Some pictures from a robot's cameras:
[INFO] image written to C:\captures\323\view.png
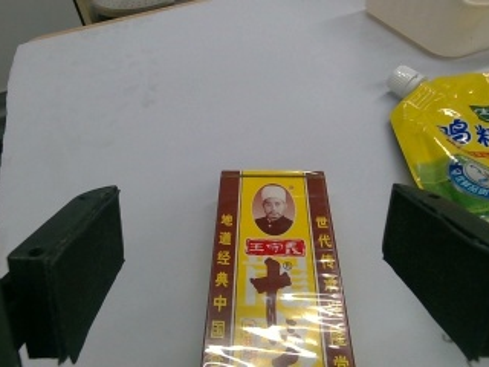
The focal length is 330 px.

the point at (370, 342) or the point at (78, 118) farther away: point at (78, 118)
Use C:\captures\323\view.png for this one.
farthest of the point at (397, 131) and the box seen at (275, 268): point at (397, 131)
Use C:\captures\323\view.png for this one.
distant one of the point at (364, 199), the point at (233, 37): point at (233, 37)
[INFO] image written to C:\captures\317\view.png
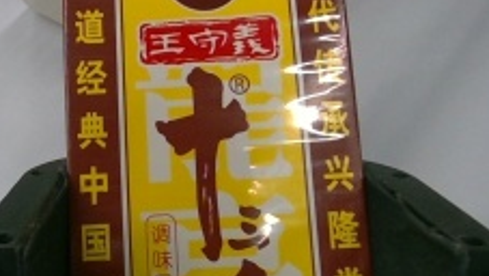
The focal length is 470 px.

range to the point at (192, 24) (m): 0.085
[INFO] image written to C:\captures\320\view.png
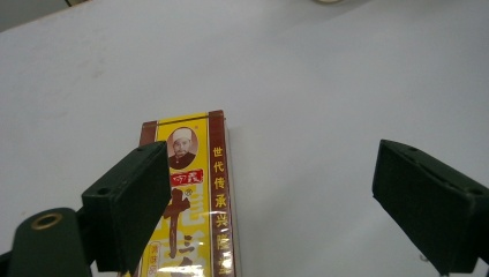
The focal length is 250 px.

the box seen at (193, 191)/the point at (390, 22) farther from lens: point at (390, 22)
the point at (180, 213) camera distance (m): 0.135
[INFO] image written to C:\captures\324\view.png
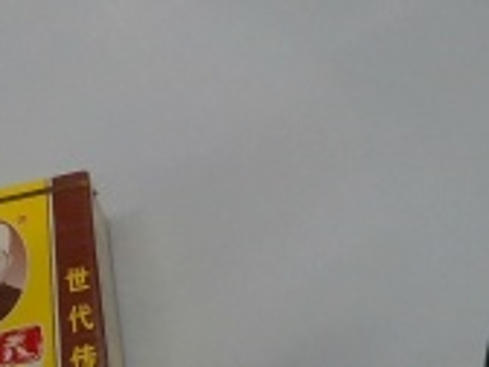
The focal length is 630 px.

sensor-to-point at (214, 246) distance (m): 0.180
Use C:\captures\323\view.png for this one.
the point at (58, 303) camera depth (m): 0.062
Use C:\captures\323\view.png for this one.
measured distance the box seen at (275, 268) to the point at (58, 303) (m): 0.104
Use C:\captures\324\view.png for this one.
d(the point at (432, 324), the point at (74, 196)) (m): 0.097
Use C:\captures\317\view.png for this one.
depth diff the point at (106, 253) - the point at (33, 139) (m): -0.155
